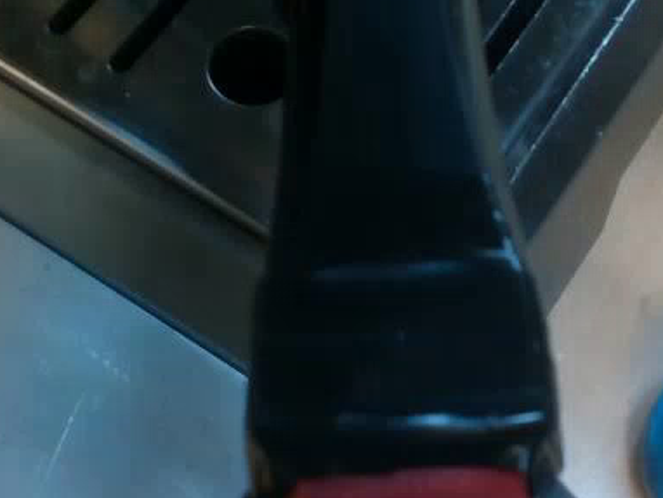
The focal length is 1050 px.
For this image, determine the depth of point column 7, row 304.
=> Roughly 0.209 meters from the viewpoint.
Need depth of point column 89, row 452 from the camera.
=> Estimated at 0.197 meters.
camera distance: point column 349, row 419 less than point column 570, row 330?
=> Yes.
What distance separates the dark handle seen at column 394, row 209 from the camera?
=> Around 0.097 meters.
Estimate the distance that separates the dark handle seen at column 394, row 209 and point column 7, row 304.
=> Around 0.132 meters, point to point.
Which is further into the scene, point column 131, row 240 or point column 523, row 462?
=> It's point column 131, row 240.
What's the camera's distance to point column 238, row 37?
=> Maybe 0.222 meters.
